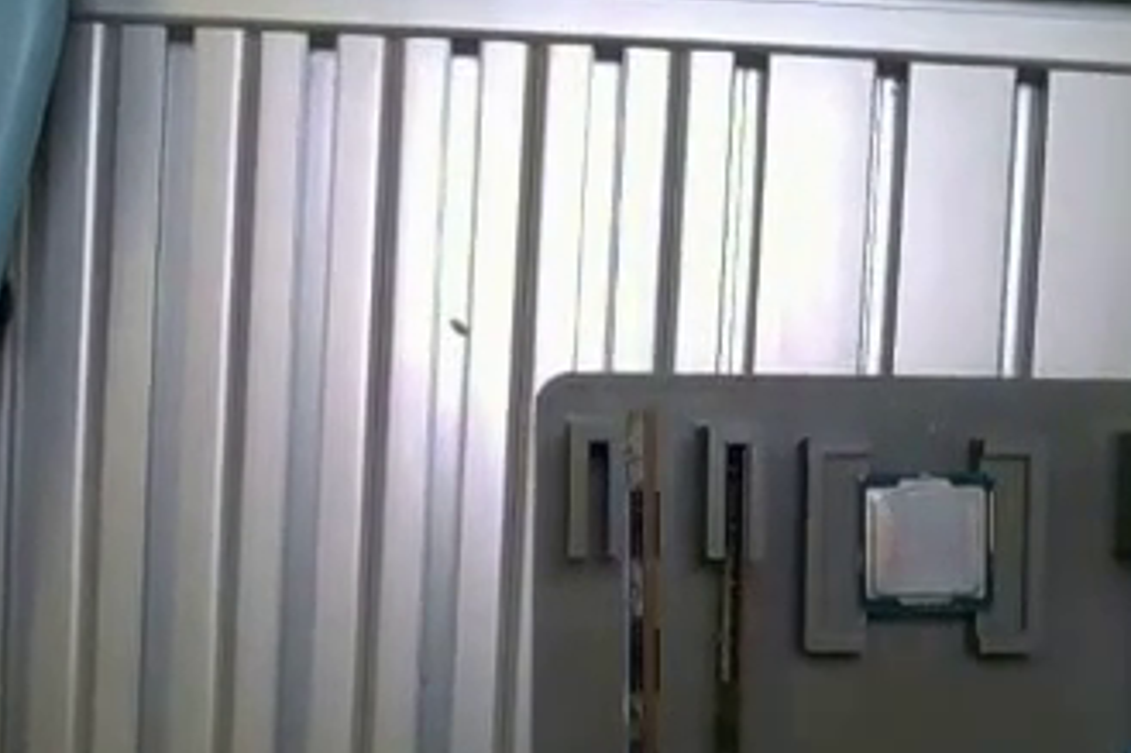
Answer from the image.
If someone meant to list the square chip seen at [926, 534] and the card seen at [730, 692] from right to left but mistakenly went left to right, which would they name first, the card seen at [730, 692] or the square chip seen at [926, 534]?
a. the card
b. the square chip
a

If paper is unrolled rightward across the image from beyond both, which of the card seen at [730, 692] or the square chip seen at [926, 534] vanishes under it first?
a. the square chip
b. the card
b

